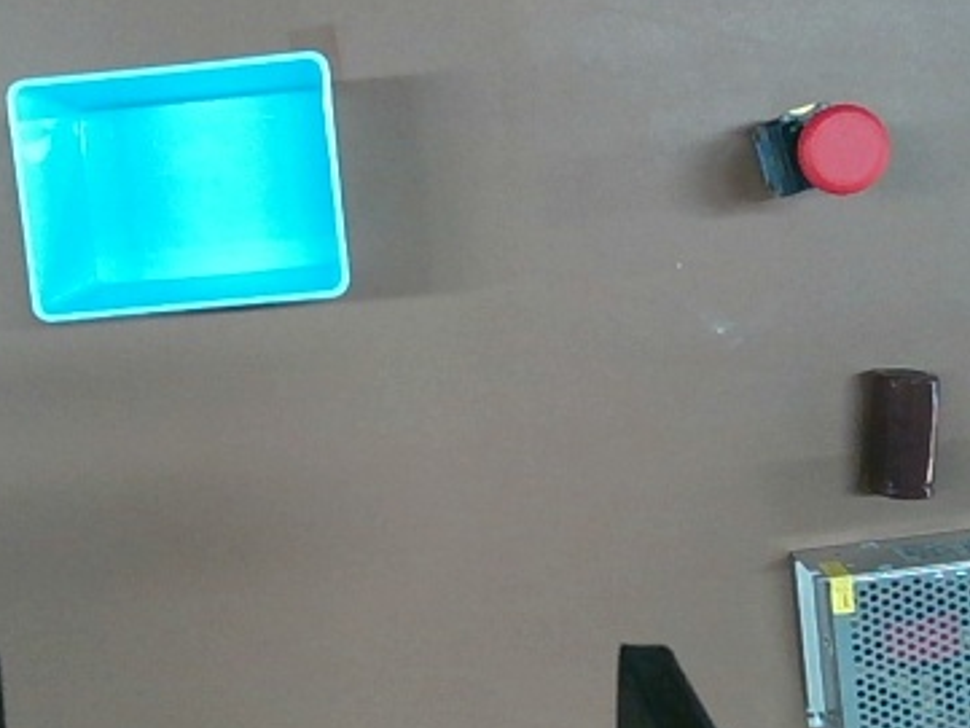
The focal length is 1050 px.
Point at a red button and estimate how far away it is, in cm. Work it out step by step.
Pixel: (842, 146)
Endpoints: (799, 150), (890, 150)
Size in pixels = 890 − 799 = 91 px
Real size ≈ 3.9 cm
Depth = focal length × real size / size in pixels = 1050 × 3.9 / 91 = 45.0 cm
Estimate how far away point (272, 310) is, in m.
0.536
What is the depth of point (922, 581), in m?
0.502
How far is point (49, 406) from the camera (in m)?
0.545
